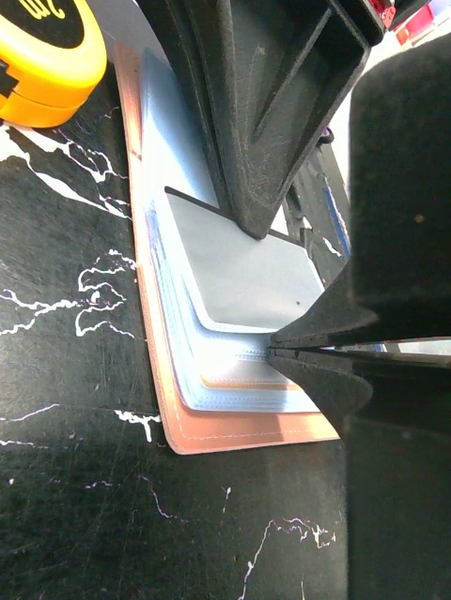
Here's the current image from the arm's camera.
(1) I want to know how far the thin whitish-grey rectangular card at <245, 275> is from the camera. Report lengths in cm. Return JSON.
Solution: {"value_cm": 15.6}
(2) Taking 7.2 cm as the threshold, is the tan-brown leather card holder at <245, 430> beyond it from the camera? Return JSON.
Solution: {"value": true}
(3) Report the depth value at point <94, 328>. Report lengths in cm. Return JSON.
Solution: {"value_cm": 10.4}
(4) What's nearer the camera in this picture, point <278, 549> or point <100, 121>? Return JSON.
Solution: {"value": "point <278, 549>"}
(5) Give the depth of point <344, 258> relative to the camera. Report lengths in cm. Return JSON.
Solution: {"value_cm": 32.9}
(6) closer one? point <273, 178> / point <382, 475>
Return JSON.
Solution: {"value": "point <382, 475>"}
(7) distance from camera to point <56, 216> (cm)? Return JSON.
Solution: {"value_cm": 11.2}
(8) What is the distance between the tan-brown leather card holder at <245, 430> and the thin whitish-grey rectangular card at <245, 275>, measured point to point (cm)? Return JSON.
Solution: {"value_cm": 5.9}
